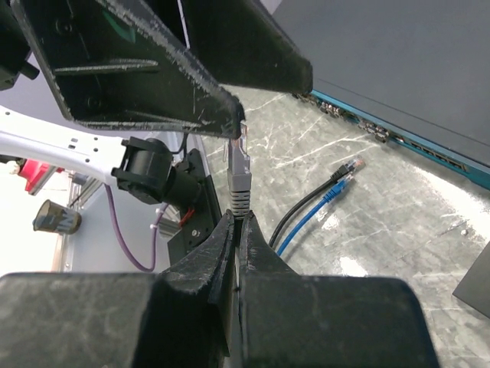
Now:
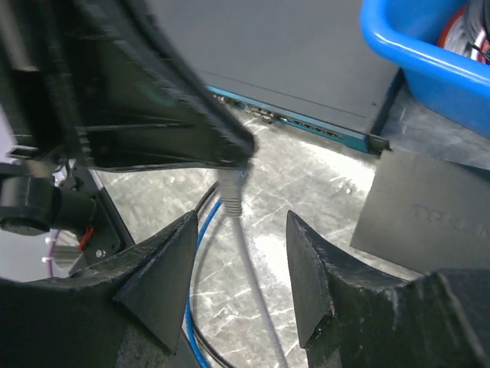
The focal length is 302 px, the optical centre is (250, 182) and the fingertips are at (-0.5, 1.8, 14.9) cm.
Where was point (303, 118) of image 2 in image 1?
[423, 142]
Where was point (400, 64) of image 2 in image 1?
out of view
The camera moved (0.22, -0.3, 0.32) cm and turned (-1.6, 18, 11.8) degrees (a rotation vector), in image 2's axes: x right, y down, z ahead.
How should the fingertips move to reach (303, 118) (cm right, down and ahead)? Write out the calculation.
Same point in image 1: (423, 142)
Lens distortion: small
Without the rotation = (423, 142) rotated by (1.6, -18, -11.8) degrees = (303, 116)
Shift in y = 116 − 118 = -2 px, too small to triangulate
Depth by eye ≈ 31.1 cm
Right of the camera = (x − centre x) × depth / focal length = (303 − 250) × 31.1 / 302 = 5.5 cm
Down from the camera = (y − centre y) × depth / focal length = (118 − 182) × 31.1 / 302 = -6.6 cm
From the fingertips = (right, down, depth) − fingertips = (5.5, -6.6, 31.1) − (-0.5, 1.8, 14.9) = (6.0, -8.4, 16.2) cm
Between the fingers? no
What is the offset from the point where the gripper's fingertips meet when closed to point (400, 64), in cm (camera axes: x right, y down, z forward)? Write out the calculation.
Same point in image 1: out of view, so can't triangulate
Depth by eye ≈ 20.1 cm
Right of the camera = (x − centre x) × depth / focal length = (400 − 250) × 20.1 / 302 = 10.0 cm
Down from the camera = (y − centre y) × depth / focal length = (64 − 182) × 20.1 / 302 = -7.9 cm
From the fingertips = (right, down, depth) − fingertips = (10.0, -7.9, 20.1) − (-0.5, 1.8, 14.9) = (10.5, -9.7, 5.2) cm
Between the fingers? no
